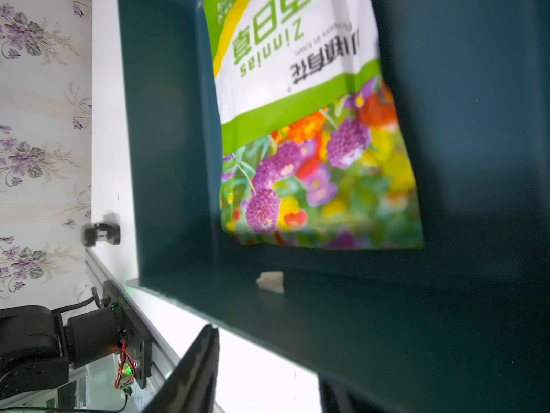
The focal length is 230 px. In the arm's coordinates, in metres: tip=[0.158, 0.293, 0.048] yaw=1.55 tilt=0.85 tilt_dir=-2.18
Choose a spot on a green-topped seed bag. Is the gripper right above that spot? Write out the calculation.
Green-topped seed bag: at (309, 143)
Where the gripper would land: (317, 303)
Offset right in the picture ≈ 0.002 m
Offset up in the picture ≈ 0.079 m
Picture right, in the arm's axes = (cos(yaw), sin(yaw)) = (cos(1.55), sin(1.55)) = (0.021, 1.000)
Picture up, in the arm's axes = (-sin(yaw), cos(yaw)) = (-1.000, 0.021)
Move = offset right × picture right + offset up × picture up = 0.002 × (0.021, 1.000) + 0.079 × (-1.000, 0.021) = (-0.079, 0.004) m
Target = tip + move = (0.158, 0.293) + (-0.079, 0.004) = (0.079, 0.297) m
Distance to move = √((-0.079)² + 0.004²) = 0.079 m
Lined up (within 0.02 m)? 0.079 ≥ 0.02, so no
